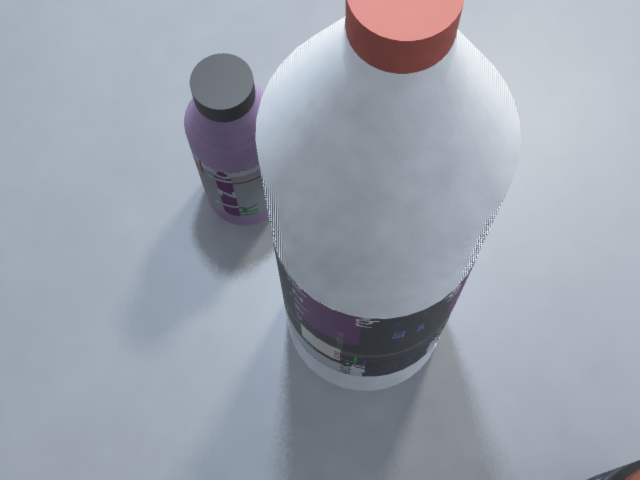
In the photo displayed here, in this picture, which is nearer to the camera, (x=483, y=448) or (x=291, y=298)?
(x=291, y=298)

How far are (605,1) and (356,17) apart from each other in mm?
416

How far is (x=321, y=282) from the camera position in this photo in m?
0.337

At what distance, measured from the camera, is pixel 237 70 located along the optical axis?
43.0 centimetres

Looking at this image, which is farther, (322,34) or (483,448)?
(483,448)

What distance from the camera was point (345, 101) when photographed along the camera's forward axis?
0.842ft

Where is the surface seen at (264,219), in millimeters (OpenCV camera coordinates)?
(-33, -12, 541)

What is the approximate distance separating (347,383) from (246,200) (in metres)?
0.114

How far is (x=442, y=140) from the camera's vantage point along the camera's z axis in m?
0.263

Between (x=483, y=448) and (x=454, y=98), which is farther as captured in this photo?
(x=483, y=448)

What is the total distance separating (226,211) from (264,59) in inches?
4.48

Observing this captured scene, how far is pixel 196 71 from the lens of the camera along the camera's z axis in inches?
16.95

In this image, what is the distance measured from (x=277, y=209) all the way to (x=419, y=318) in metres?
0.097

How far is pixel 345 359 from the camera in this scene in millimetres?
439

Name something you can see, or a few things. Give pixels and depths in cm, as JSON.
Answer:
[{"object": "bottle", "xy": [382, 183], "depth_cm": 26.9}]

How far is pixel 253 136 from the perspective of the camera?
0.451 m

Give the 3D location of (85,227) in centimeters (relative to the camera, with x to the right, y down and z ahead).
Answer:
(-13.9, -0.7, 54.2)

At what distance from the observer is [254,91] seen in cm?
43.5
